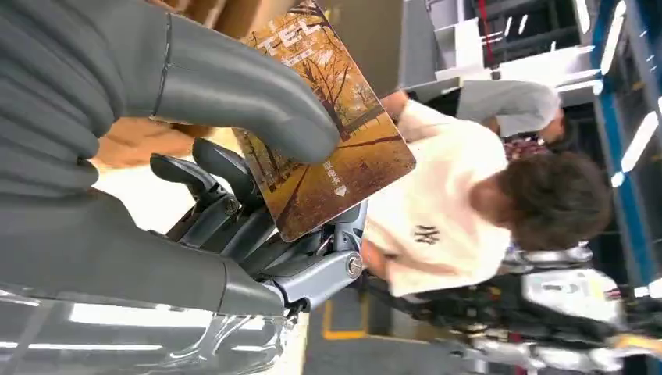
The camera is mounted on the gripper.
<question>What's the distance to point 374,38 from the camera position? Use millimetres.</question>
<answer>In this image, the depth of point 374,38 is roughly 425 millimetres.</answer>
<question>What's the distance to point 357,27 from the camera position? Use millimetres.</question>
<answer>In this image, the depth of point 357,27 is roughly 460 millimetres.</answer>
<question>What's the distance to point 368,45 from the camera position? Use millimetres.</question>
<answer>In this image, the depth of point 368,45 is roughly 427 millimetres.</answer>
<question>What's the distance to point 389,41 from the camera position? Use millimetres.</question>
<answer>In this image, the depth of point 389,41 is roughly 400 millimetres.</answer>
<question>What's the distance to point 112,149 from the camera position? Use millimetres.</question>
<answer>In this image, the depth of point 112,149 is roughly 283 millimetres.</answer>
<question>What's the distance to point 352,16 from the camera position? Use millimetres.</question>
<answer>In this image, the depth of point 352,16 is roughly 483 millimetres.</answer>
